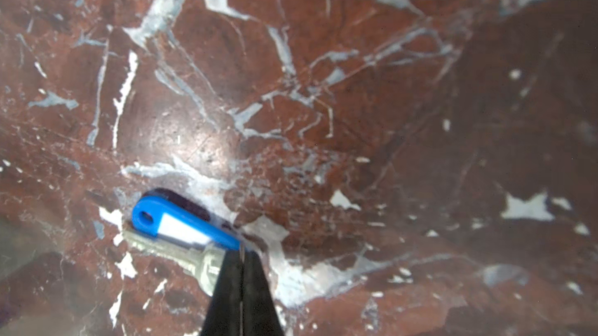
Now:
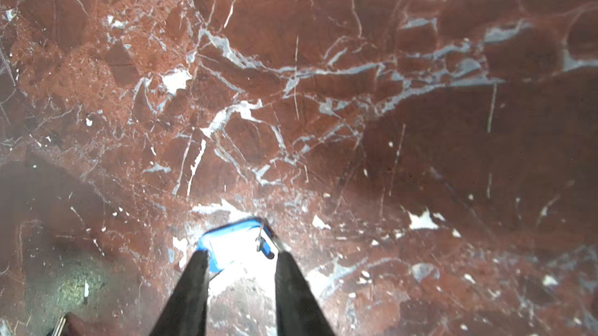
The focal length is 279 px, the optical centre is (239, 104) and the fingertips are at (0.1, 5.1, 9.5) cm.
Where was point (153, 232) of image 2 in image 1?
[67, 197]
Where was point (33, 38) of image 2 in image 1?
out of view
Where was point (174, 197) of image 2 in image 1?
[91, 149]
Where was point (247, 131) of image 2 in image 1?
[218, 37]
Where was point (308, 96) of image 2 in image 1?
out of view
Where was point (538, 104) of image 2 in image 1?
out of view
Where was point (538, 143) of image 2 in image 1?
out of view
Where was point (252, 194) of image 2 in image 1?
[227, 152]
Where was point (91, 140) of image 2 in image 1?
out of view
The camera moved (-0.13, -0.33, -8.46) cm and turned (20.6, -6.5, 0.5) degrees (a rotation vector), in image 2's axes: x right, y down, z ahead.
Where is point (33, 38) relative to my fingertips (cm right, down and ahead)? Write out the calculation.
In image 1: out of view, so can't triangulate
Depth by eye ≈ 23.0 cm
Right of the camera ≈ -17.0 cm
Down from the camera ≈ -5.1 cm
From the fingertips = (right, down, depth) − fingertips = (-17.0, -5.1, 23.0) − (0.1, 5.1, 9.5) = (-17.1, -10.2, 13.5) cm
If I closed now, would that point be between the fingertips? no
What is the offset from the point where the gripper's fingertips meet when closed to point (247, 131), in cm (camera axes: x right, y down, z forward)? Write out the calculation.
In image 1: (218, 37)
Lens distortion: small
With the camera's turn undone = (218, 37) rotated by (-20.6, 6.5, -0.5) degrees = (250, 139)
Disparity in y = 139 − 131 = 8 px, too small to triangulate
Depth by eye ≈ 16.9 cm
Right of the camera = (x − centre x) × depth / focal length = (247 − 239) × 16.9 / 279 = 0.5 cm
Down from the camera = (y − centre y) × depth / focal length = (131 − 104) × 16.9 / 279 = 1.6 cm
From the fingertips = (right, down, depth) − fingertips = (0.5, 1.6, 16.9) − (0.1, 5.1, 9.5) = (0.4, -3.5, 7.4) cm
If I closed now, would that point be between the fingertips? no
